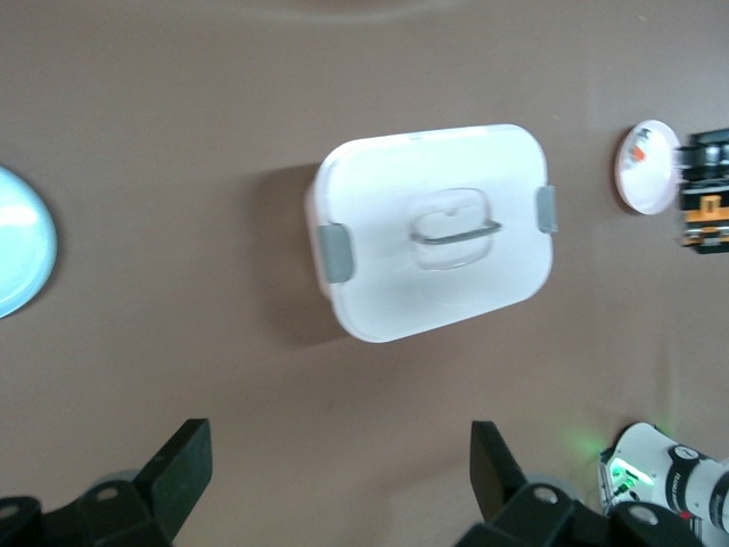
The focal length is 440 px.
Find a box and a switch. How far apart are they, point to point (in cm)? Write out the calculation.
Box: at (387, 284), depth: about 52.3 cm
Switch: at (709, 212), depth: about 37.9 cm
Offset in the image plane: about 27.9 cm
Depth offset = 52.3 - 37.9 = 14.4 cm
Straight-line distance = sqrt(offset in the image plane^2 + depth offset^2) = sqrt(27.9^2 + 14.4^2) = 31.4 cm
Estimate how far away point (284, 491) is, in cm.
66.7
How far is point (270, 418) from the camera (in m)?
0.65
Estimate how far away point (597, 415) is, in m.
0.94
